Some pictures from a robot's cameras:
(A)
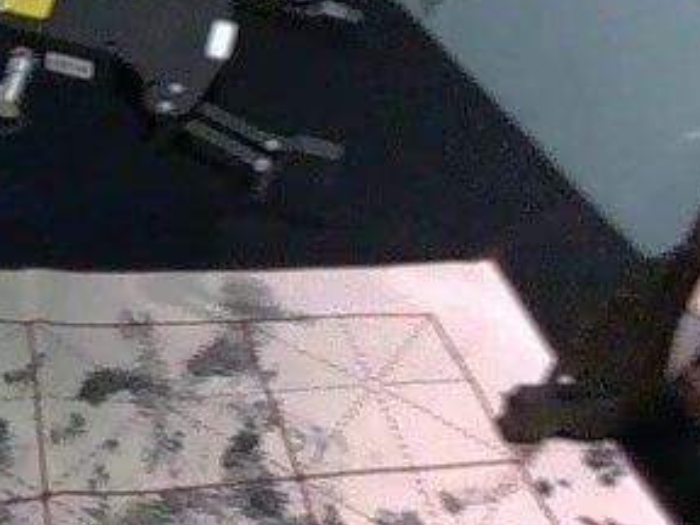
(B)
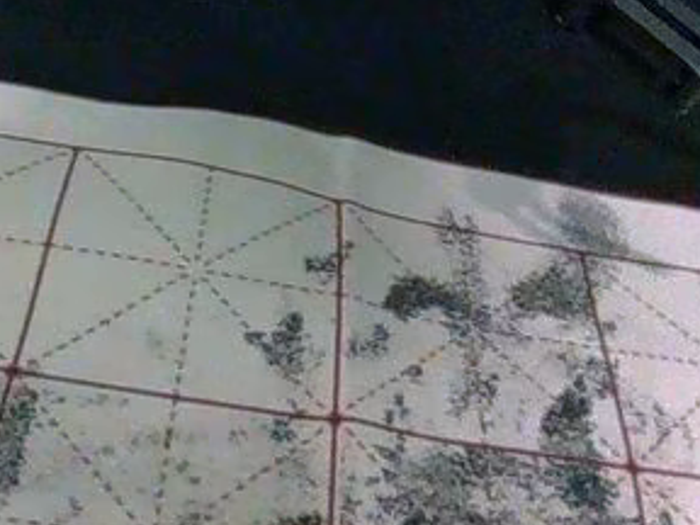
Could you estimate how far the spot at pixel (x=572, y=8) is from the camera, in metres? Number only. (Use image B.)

0.292

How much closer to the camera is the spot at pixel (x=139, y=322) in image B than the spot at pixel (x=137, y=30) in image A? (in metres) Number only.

0.068

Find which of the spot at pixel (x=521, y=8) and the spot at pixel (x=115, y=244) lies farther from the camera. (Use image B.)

spot at pixel (x=521, y=8)

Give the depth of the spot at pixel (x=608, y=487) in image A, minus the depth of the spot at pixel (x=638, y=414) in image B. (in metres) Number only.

0.081

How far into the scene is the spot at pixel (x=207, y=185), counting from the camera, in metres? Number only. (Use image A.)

0.541

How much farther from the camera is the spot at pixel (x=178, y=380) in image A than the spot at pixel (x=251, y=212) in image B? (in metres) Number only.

0.060

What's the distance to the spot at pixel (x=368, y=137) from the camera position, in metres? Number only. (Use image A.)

0.635

